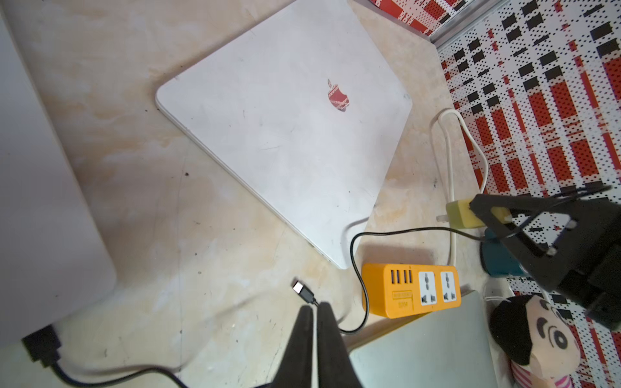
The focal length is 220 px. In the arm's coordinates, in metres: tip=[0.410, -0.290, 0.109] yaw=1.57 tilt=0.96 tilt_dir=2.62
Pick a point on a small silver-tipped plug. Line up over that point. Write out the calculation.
Small silver-tipped plug: at (299, 287)
Where the gripper would land: (243, 295)
Offset right in the picture ≈ 0.049 m
Offset up in the picture ≈ 0.004 m
Picture right, in the arm's axes = (cos(yaw), sin(yaw)) = (cos(1.57), sin(1.57)) = (0.001, 1.000)
Picture up, in the arm's axes = (-sin(yaw), cos(yaw)) = (-1.000, 0.001)
Move = offset right · picture right + offset up · picture up = 0.049 · (0.001, 1.000) + 0.004 · (-1.000, 0.001) = (-0.004, 0.049) m
New position = tip + move = (0.410, -0.290) + (-0.004, 0.049) = (0.406, -0.241) m
Length of the move = √((-0.004)² + 0.049²) = 0.049 m
Lined up before moving (within 0.02 m)? 0.049 ≥ 0.02, so no
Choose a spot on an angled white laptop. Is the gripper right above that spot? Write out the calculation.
Angled white laptop: at (285, 124)
Where the gripper would land: (243, 295)
Offset right in the picture ≈ 0.021 m
Offset up in the picture ≈ 0.142 m
Picture right, in the arm's axes = (cos(yaw), sin(yaw)) = (cos(1.57), sin(1.57)) = (0.001, 1.000)
Picture up, in the arm's axes = (-sin(yaw), cos(yaw)) = (-1.000, 0.001)
Move = offset right · picture right + offset up · picture up = 0.021 · (0.001, 1.000) + 0.142 · (-1.000, 0.001) = (-0.142, 0.021) m
New position = tip + move = (0.410, -0.290) + (-0.142, 0.021) = (0.268, -0.269) m
Length of the move = √((-0.142)² + 0.021²) = 0.144 m
Lined up (within 0.02 m)? 0.144 ≥ 0.02, so no
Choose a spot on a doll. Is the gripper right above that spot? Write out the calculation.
Doll: at (534, 335)
Where the gripper would land: (243, 295)
Offset right in the picture ≈ 0.427 m
Offset up in the picture ≈ -0.073 m
Picture right, in the arm's axes = (cos(yaw), sin(yaw)) = (cos(1.57), sin(1.57)) = (0.001, 1.000)
Picture up, in the arm's axes = (-sin(yaw), cos(yaw)) = (-1.000, 0.001)
Move = offset right · picture right + offset up · picture up = 0.427 · (0.001, 1.000) + (-0.073) · (-1.000, 0.001) = (0.073, 0.427) m
New position = tip + move = (0.410, -0.290) + (0.073, 0.427) = (0.483, 0.137) m
Length of the move = √(0.073² + 0.427²) = 0.433 m
Lined up (within 0.02 m)? 0.433 ≥ 0.02, so no
